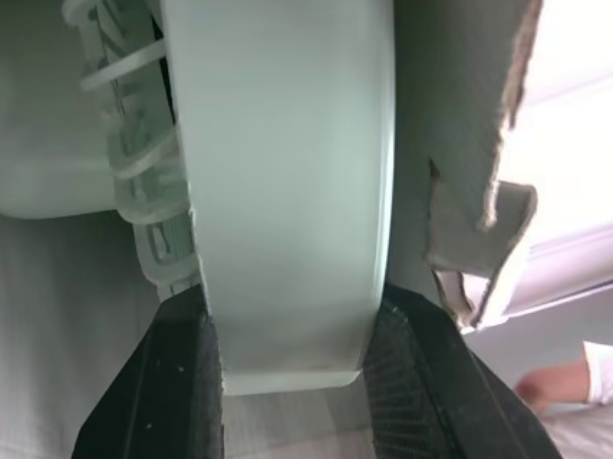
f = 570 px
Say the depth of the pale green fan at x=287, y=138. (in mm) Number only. 68
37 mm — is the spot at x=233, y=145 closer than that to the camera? Nope
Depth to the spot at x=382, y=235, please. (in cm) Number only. 7.5
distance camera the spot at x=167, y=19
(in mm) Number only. 64
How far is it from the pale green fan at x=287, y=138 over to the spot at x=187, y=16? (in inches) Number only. 0.7
